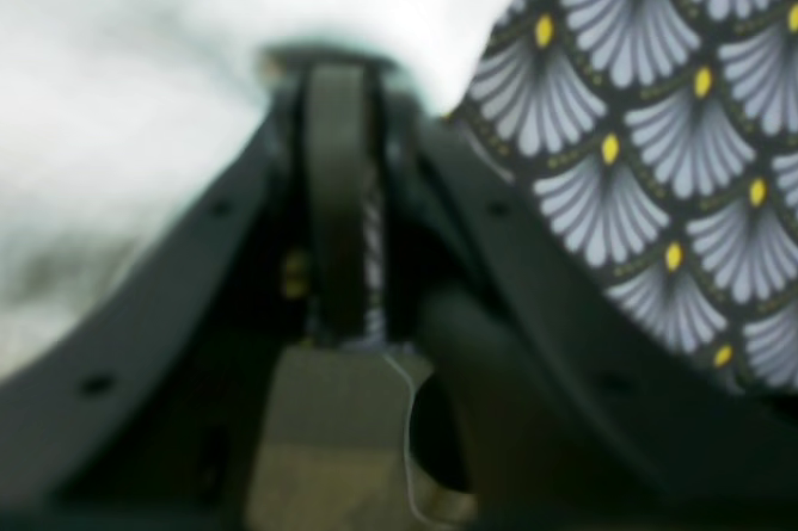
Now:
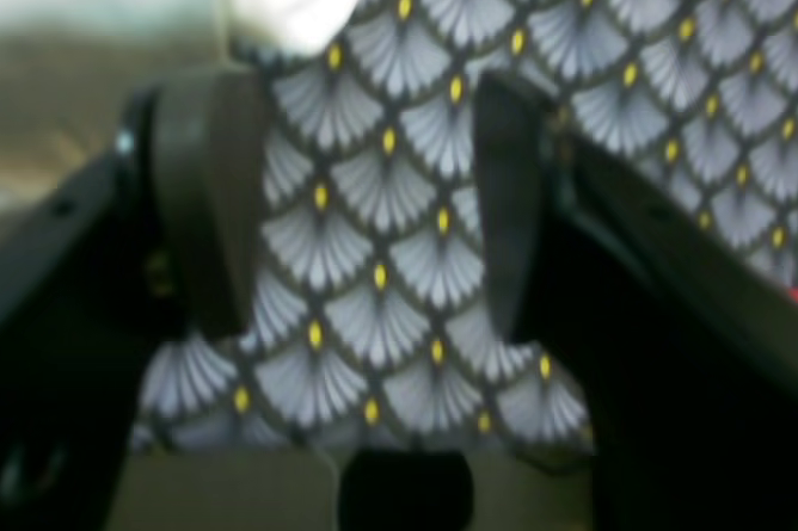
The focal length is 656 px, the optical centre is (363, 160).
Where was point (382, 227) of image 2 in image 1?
[623, 83]
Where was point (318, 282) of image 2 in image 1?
[531, 149]
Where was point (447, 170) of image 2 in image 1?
[719, 11]
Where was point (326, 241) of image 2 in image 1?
[547, 94]
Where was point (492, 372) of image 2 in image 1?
[743, 295]
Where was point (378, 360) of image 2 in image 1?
[597, 263]
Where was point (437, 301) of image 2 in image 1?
[683, 192]
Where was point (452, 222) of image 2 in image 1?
[715, 86]
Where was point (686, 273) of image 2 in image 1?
on the gripper
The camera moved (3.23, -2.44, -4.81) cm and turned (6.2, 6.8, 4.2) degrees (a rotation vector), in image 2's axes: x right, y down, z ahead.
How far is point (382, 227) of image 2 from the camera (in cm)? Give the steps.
In image 1: (623, 83)
Lens distortion: small
Without the rotation = (623, 83) rotated by (-6.2, -6.8, -4.2) degrees = (531, 141)
Disparity in x = 531 - 382 = 149 px
Pixels from centre = 531 - 363 = 168 px
Depth = (focal length * move right - pixels from centre * move ahead) / disparity = (656 * 3.23 - 168 * (-4.81)) / 149 = (2118.88 - (-808.08)) / 149 = 2926.96 / 149 = 19.6 cm
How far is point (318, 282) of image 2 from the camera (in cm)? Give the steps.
In image 1: (531, 149)
Lens distortion: small
Without the rotation = (531, 149) rotated by (-6.2, -6.8, -4.2) degrees = (452, 210)
Disparity in x = 452 - 318 = 134 px
Pixels from centre = 452 - 363 = 89 px
Depth = (focal length * move right - pixels from centre * move ahead) / disparity = (656 * 3.23 - 89 * (-4.81)) / 134 = (2118.88 - (-428.09)) / 134 = 2546.97 / 134 = 19.0 cm
